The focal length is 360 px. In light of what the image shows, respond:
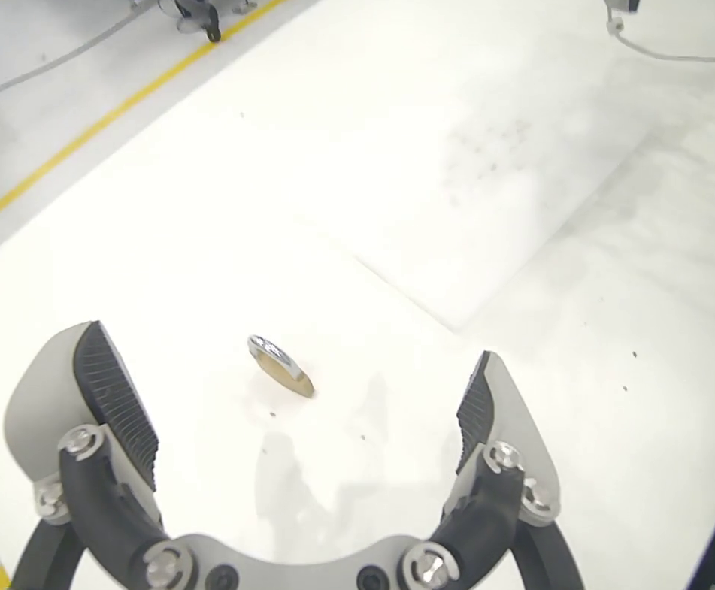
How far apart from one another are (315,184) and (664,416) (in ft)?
1.014

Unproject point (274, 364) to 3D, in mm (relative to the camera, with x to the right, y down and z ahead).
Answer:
(-51, 43, 219)

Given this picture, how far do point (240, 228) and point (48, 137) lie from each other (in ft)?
6.879

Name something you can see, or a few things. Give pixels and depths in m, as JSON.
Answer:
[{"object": "padlock", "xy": [282, 367], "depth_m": 0.198}]

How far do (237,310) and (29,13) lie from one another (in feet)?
13.537

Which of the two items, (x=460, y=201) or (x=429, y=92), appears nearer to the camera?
(x=460, y=201)

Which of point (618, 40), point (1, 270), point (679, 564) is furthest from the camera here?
point (618, 40)

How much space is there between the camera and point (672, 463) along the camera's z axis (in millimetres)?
220

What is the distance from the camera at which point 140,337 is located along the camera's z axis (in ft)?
0.871

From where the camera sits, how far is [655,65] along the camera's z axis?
40.8cm

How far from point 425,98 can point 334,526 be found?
0.392 m

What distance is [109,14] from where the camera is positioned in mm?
2296

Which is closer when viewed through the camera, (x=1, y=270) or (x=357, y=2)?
(x=1, y=270)

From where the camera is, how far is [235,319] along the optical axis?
27.2cm

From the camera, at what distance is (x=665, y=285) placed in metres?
0.280

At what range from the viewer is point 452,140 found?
0.357m

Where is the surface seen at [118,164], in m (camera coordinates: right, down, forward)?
(-0.260, -0.146, 0.369)

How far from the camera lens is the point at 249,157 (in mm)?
362
